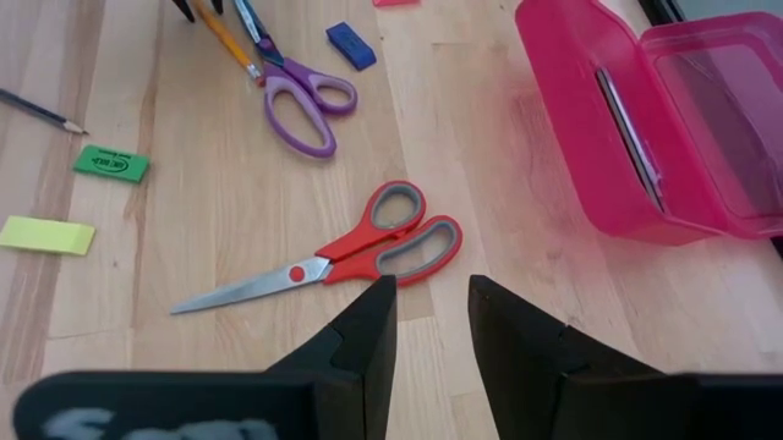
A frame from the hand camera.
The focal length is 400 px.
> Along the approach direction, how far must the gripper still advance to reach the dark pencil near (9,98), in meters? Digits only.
0.202
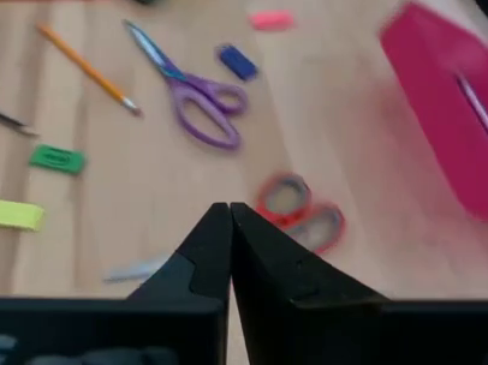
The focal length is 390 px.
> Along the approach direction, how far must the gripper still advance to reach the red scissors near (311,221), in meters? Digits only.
0.183
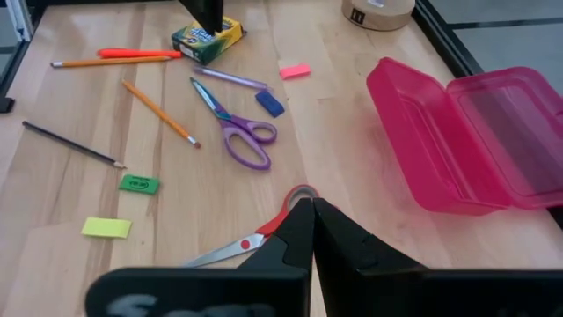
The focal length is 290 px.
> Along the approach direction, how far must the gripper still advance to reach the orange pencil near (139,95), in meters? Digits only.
0.339
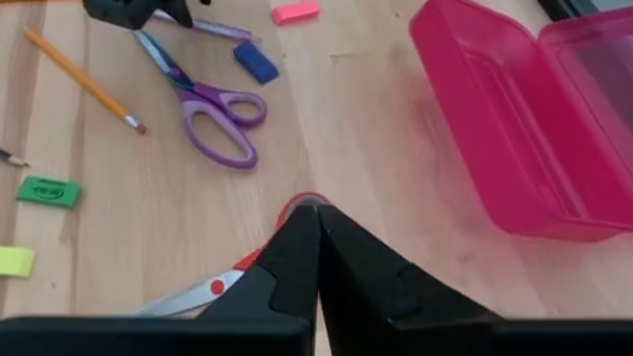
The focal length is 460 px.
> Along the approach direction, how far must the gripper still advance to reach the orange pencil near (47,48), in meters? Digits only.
0.344
